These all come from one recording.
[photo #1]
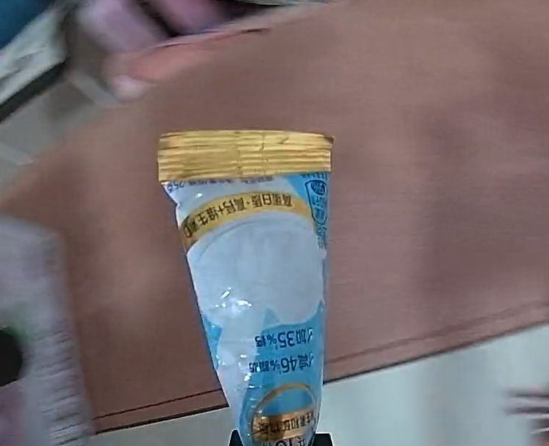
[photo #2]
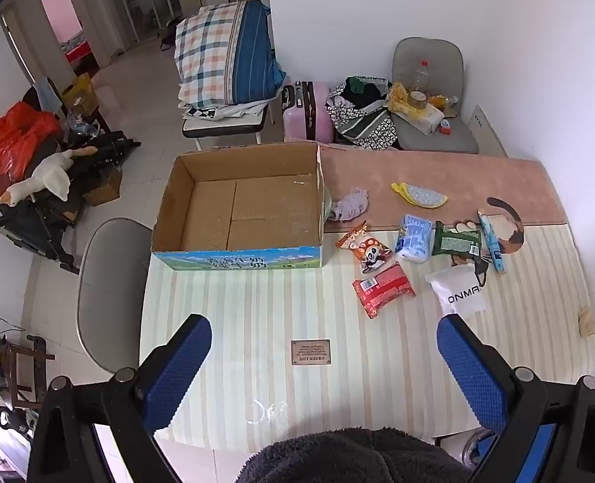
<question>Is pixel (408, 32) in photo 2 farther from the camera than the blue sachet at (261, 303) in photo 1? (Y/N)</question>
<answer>Y</answer>
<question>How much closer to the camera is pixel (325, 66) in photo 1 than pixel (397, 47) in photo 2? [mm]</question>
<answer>713</answer>
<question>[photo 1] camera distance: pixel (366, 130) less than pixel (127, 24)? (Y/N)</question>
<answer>Y</answer>
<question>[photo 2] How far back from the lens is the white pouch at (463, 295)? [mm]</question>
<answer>453</answer>
